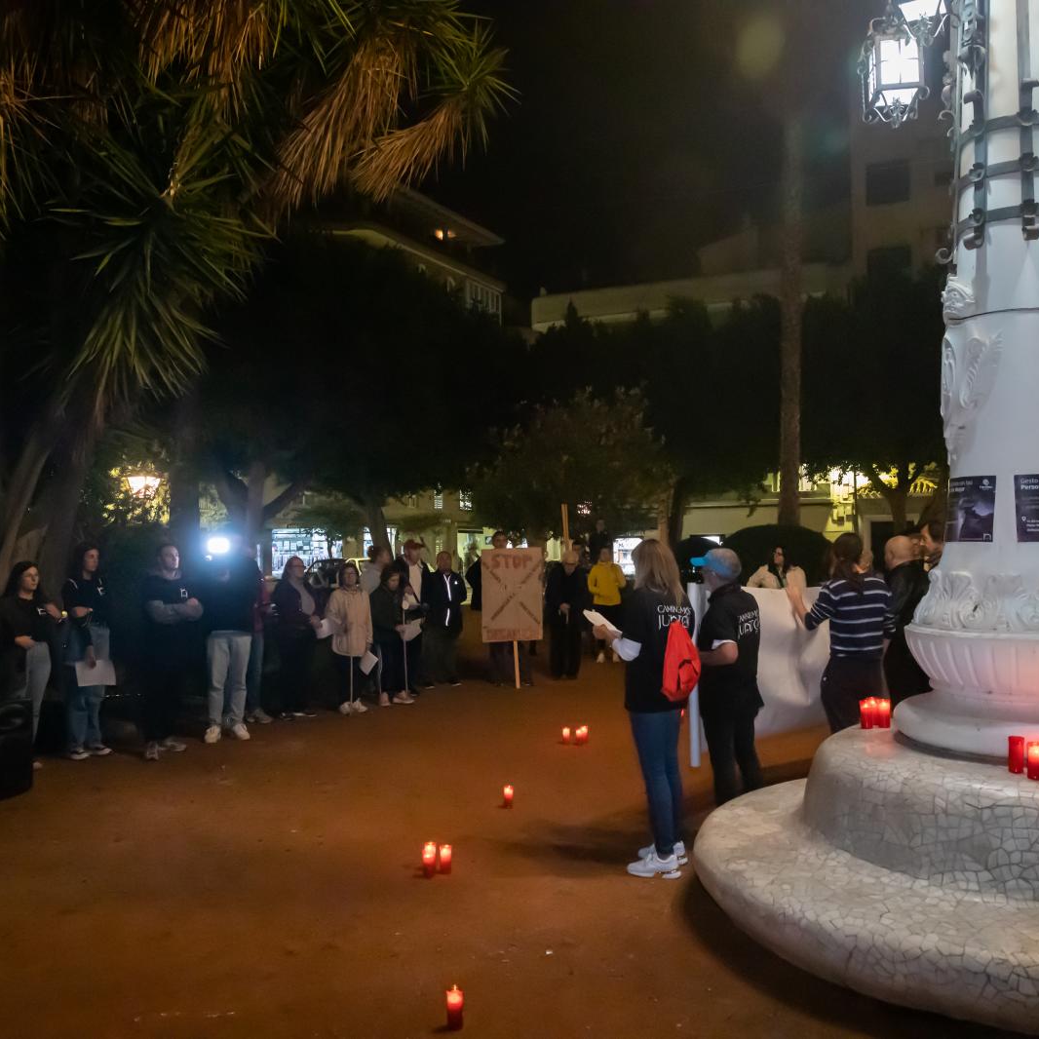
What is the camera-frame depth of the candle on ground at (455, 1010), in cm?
412.5
